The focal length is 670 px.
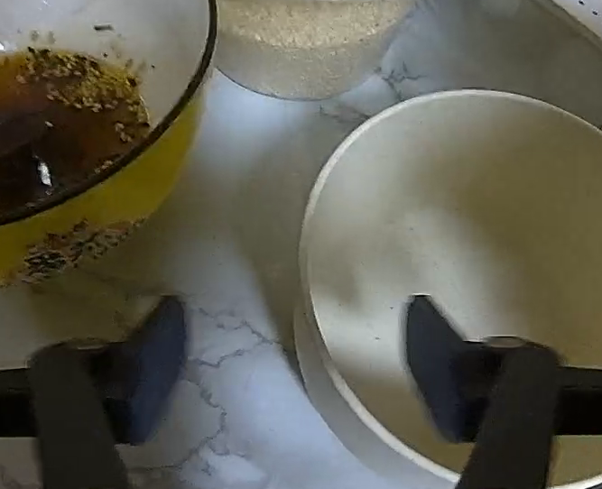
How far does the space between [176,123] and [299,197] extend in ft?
0.283

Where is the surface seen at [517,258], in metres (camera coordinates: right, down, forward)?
(0.068, 0.006, 0.205)

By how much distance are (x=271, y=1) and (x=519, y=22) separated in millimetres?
100

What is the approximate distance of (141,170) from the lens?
0.499 feet

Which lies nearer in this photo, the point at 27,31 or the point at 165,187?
the point at 165,187

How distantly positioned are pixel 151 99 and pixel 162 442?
0.112 metres

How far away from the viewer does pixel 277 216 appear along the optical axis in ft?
0.756

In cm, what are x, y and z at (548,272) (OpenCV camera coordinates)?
(7.6, 1.0, 20.1)

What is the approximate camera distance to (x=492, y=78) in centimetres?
26.7

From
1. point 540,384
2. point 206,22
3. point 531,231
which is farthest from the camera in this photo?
point 531,231

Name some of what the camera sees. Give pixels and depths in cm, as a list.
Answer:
- cream bowl [494,233]: 20.6 cm

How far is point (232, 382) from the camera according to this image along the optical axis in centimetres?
20.1

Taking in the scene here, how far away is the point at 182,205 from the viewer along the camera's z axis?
22.9 cm

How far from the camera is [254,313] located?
0.697ft

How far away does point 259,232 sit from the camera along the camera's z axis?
227mm

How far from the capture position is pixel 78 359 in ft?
0.309

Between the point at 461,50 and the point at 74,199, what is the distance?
0.621 ft

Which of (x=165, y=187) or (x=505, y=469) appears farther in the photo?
(x=165, y=187)
